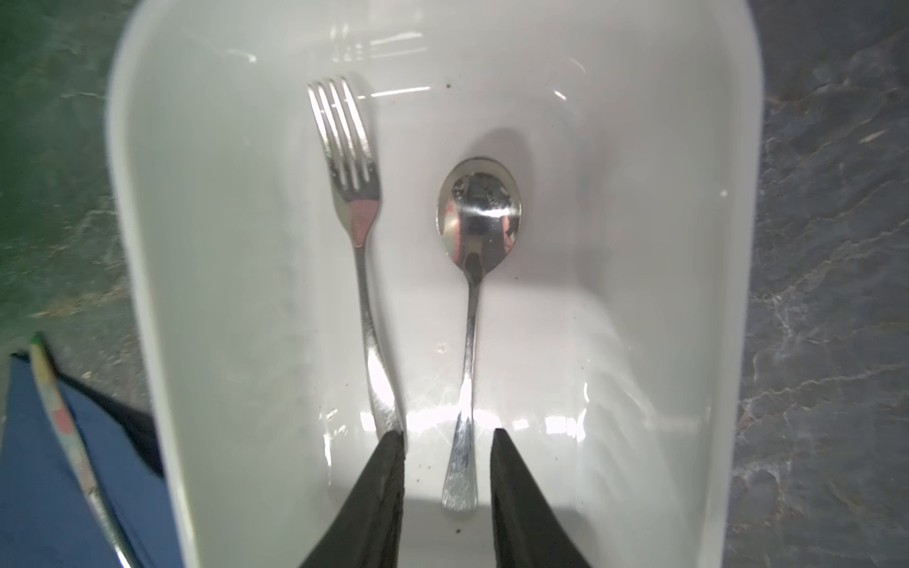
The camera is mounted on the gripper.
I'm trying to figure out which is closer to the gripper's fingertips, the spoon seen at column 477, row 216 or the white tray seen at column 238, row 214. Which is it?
spoon
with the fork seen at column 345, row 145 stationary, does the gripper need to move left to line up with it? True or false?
True
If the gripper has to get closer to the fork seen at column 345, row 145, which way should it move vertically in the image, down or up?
up
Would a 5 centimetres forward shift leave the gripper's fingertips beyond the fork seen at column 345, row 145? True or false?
False
